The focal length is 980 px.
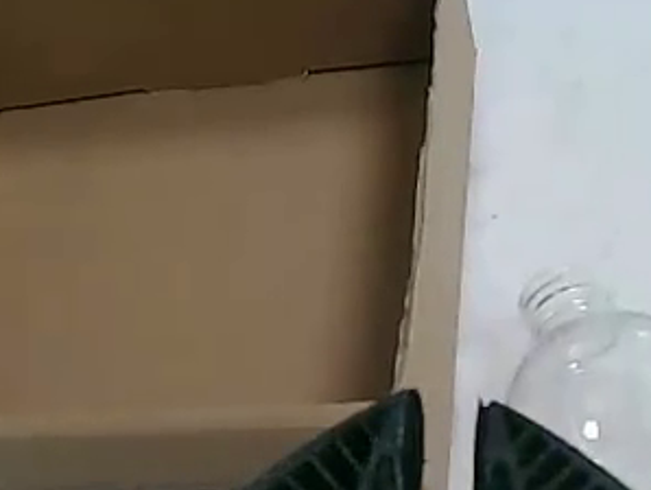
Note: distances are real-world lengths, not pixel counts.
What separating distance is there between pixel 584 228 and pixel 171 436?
140 mm

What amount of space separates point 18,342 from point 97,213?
0.170 feet

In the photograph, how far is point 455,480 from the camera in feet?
0.736

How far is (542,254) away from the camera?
277mm

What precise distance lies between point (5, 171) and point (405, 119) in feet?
0.455

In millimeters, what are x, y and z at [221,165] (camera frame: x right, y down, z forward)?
(-33, -26, 337)

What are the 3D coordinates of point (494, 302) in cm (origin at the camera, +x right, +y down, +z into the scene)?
(4.6, 1.6, 26.8)

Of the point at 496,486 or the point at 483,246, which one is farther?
the point at 483,246

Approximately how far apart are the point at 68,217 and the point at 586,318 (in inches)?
6.82

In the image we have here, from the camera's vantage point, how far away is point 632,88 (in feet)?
1.036

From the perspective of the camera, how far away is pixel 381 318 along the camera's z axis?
0.274 metres

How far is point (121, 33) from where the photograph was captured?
1.144 ft

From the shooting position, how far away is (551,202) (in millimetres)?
290

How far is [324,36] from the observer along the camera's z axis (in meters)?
0.336

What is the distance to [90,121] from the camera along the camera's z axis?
1.212 feet

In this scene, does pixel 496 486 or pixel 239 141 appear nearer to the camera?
pixel 496 486

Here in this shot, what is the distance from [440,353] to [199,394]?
0.079 m

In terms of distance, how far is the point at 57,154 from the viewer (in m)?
0.362

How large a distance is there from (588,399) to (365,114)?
5.36 inches

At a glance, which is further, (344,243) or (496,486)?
(344,243)

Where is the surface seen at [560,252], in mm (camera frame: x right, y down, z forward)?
(67, 2, 276)
